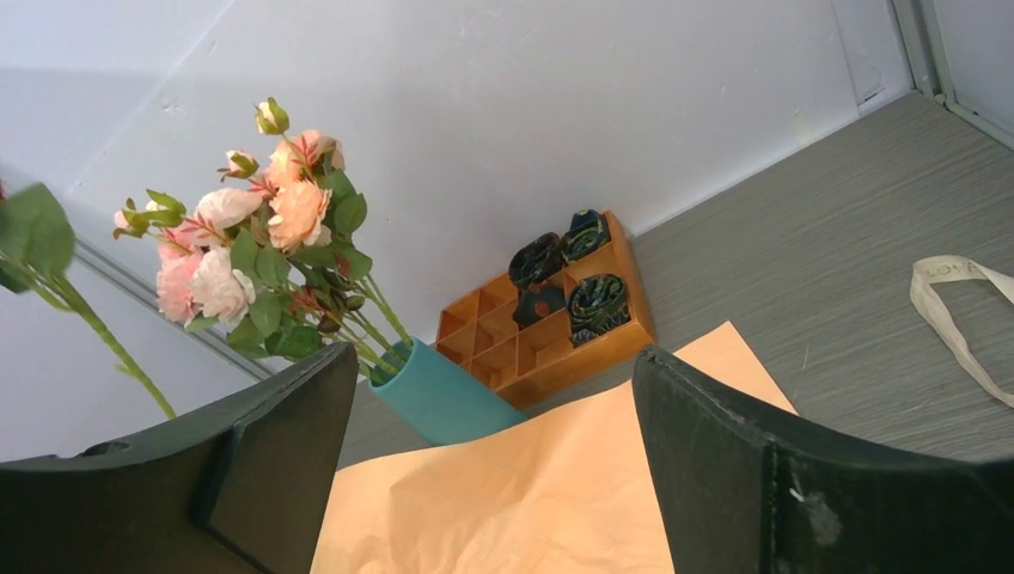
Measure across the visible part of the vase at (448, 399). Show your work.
True size: about 7.9 cm
Edge pixels: (422, 435), (468, 374)
Size in pixels = sqrt((468 - 422)^2 + (435 - 374)^2) = 76 px
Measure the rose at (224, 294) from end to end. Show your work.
True size: about 5.8 cm
Edge pixels: (201, 262), (242, 318)
Size in pixels = sqrt((242 - 201)^2 + (318 - 262)^2) = 69 px
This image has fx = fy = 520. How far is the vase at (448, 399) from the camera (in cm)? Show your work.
Depth = focal length * true size / size in pixels = 520 * 7.9 / 76 = 54.1 cm
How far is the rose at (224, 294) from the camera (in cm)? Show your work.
Depth = focal length * true size / size in pixels = 520 * 5.8 / 69 = 43.7 cm
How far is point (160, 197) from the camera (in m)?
0.447
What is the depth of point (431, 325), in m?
0.973
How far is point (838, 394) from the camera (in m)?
0.443
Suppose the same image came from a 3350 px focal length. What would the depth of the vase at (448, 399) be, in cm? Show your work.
Depth = focal length * true size / size in pixels = 3350 * 7.9 / 76 = 348.2 cm
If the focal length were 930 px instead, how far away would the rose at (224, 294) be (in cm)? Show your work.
Depth = focal length * true size / size in pixels = 930 * 5.8 / 69 = 78.2 cm
